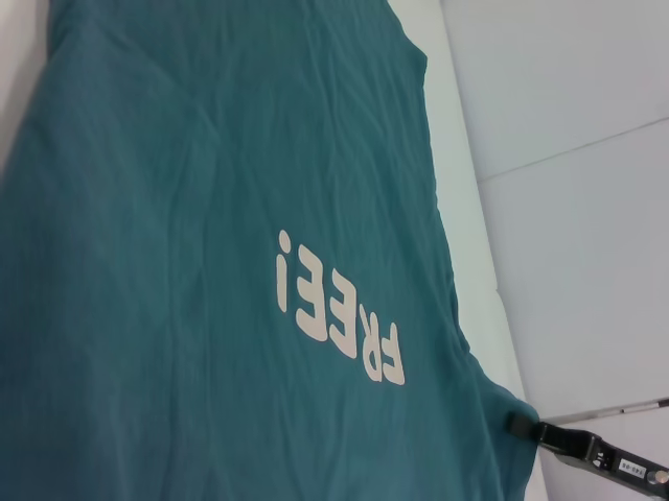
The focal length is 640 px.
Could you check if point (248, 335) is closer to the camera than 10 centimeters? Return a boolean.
False
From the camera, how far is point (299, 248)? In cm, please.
It's 36.5 centimeters away.
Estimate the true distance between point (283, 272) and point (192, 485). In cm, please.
Roughly 14.0 centimeters.
